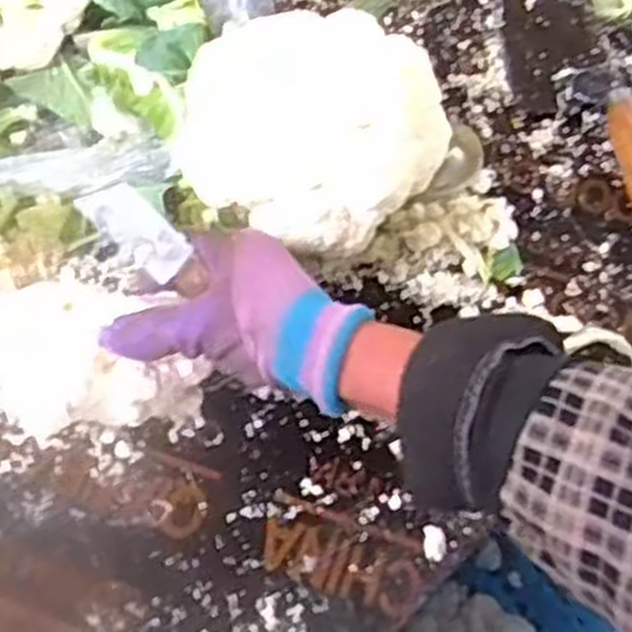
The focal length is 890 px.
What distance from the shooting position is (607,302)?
58.4 centimetres

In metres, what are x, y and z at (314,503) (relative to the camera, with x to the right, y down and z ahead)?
(0.001, 0.105, 0.531)

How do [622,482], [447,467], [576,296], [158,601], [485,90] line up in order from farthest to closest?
[485,90]
[576,296]
[158,601]
[447,467]
[622,482]

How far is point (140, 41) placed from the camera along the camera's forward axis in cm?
63.2

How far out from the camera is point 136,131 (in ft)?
2.108

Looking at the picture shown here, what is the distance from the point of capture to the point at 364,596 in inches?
19.91

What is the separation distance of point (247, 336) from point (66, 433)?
0.153 m

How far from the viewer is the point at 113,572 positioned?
0.518 meters

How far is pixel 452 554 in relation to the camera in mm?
508

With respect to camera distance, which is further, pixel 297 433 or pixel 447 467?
pixel 297 433

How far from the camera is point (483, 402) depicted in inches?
16.45

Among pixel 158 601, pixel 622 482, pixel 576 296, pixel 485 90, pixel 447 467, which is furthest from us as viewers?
pixel 485 90

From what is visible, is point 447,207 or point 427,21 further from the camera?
point 427,21

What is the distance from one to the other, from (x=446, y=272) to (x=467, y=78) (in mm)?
188

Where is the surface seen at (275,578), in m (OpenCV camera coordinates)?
(-0.020, 0.140, 0.512)

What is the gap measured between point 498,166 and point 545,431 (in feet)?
0.934

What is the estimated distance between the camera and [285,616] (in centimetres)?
50.2

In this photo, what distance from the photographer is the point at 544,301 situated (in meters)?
0.577

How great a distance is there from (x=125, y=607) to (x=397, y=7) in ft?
1.640

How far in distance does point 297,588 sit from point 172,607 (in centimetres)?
6.6

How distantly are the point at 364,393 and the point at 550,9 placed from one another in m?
0.432

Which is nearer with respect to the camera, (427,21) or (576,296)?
(576,296)

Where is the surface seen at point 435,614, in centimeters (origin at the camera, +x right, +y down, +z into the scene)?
(10.8, 26.1, 82.3)
